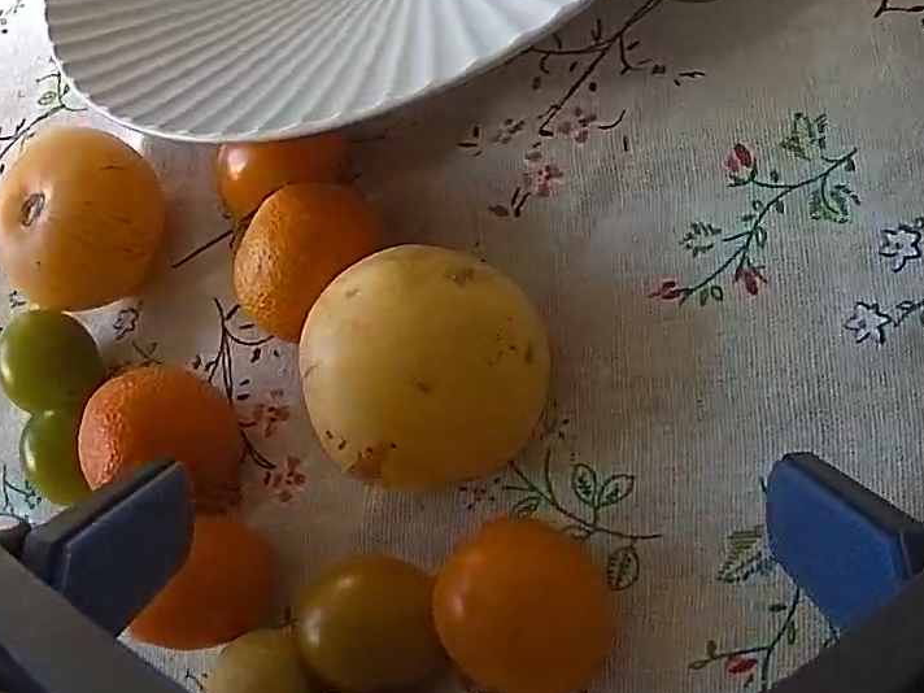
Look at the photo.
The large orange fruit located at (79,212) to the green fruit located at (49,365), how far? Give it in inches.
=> I get 1.6 inches.
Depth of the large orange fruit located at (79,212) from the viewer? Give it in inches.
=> Around 9.1 inches.
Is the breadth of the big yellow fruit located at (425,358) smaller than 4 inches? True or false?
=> True
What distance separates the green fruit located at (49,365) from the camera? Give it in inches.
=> 9.1 inches from the camera.
